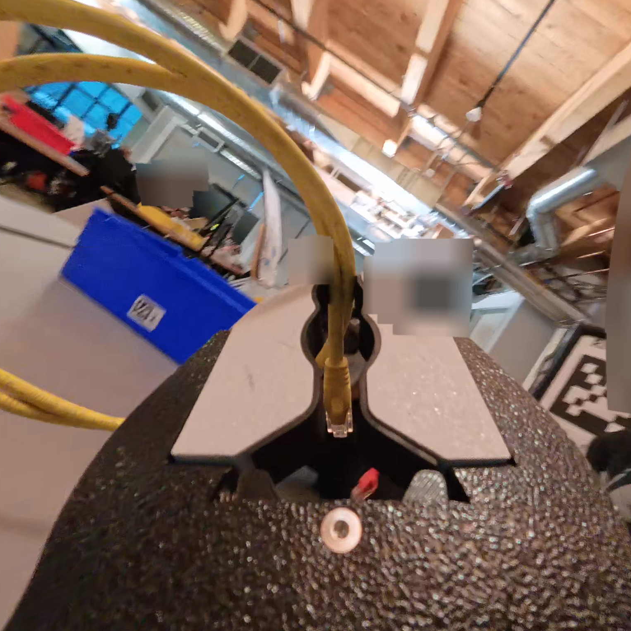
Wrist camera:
[request] Which of the red plug at (367, 480) or the spot at (400, 50) is the shorter distance from the camera?
[reply] The red plug at (367, 480).
[request] Say how far the spot at (308, 188) is from the red plug at (367, 480).
[reply] 289mm.
[request] Can you tell how far the spot at (308, 188) is from the camera?
[reply] 106mm.
[request] Measure the straight-line distance from the blue bin at (153, 284) to the spot at (212, 423).
[reply] 409mm.
[request] Between the blue bin at (153, 284) and the spot at (212, 423), which is at greater depth?
[reply] The blue bin at (153, 284).
[request] depth from camera for the spot at (415, 99)
[reply] 3095mm.
[request] distance from camera to the spot at (571, 319)?
[reply] 3415mm.
